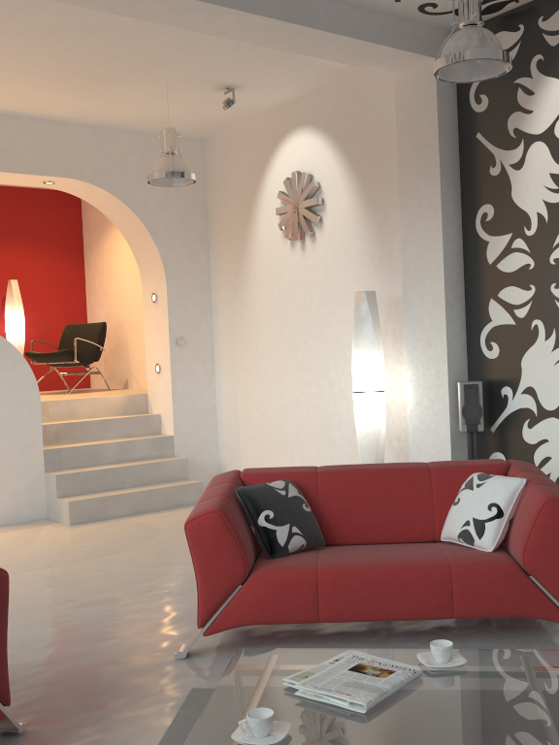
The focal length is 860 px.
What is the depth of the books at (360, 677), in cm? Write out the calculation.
Endpoints: (283, 682), (421, 670)
True size ≈ 44.8 cm
Apparent size = √((421 − 283)² + (682 − 670)²) = 139 px
Distance from the camera = focal length × true size ÷ apparent size = 860 × 44.8 ÷ 139 = 277.2 cm
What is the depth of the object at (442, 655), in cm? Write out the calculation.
Endpoints: (418, 658), (466, 659)
True size ≈ 16.3 cm
Apparent size = √((466 − 418)² + (659 − 658)²) = 48 px
Distance from the camera = focal length × true size ÷ apparent size = 860 × 16.3 ÷ 48 = 292.0 cm
